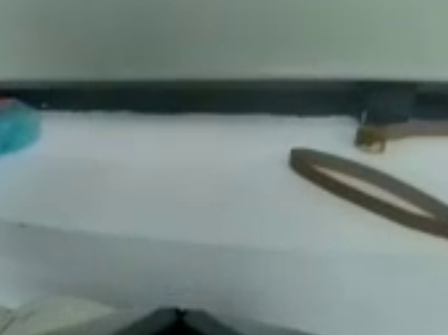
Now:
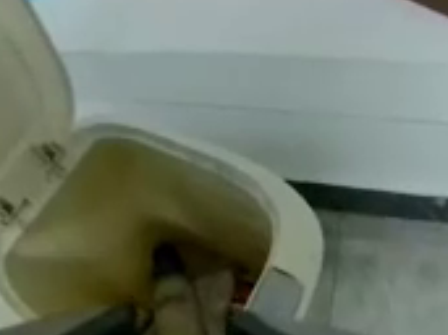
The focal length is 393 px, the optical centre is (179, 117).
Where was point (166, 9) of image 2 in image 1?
[121, 194]
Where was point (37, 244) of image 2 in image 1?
out of view
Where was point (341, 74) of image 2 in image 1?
[276, 264]
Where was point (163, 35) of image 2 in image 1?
[119, 221]
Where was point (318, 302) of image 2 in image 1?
out of view
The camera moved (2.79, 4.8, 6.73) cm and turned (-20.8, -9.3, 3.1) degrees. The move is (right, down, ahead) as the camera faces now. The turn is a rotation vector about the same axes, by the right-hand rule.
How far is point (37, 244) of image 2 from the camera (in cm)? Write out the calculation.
Match in image 1: out of view, so can't triangulate
Depth ≈ 37.1 cm
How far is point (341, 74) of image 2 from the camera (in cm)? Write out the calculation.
Match in image 1: (276, 264)
Lens distortion: too large to triangulate
Depth ≈ 40.9 cm
